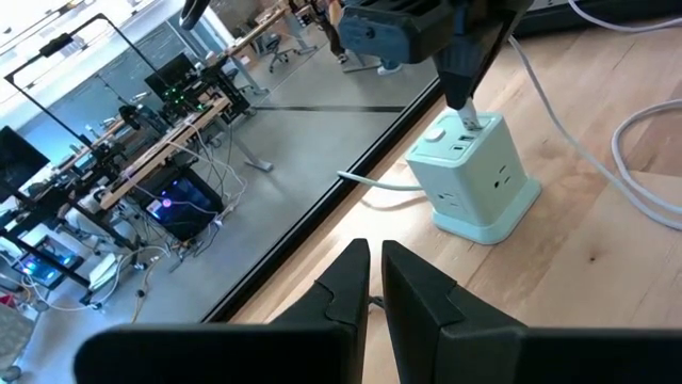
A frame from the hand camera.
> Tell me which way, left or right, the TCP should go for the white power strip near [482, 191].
From what I can see, right.
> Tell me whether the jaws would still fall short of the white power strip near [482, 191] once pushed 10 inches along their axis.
No.
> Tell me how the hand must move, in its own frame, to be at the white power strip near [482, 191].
It's 3.9 inches right, 1.4 inches down and 6.3 inches forward in the gripper's frame.
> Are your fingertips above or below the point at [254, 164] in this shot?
In the shot, the fingertips are below the point at [254, 164].
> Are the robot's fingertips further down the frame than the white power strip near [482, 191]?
Yes.
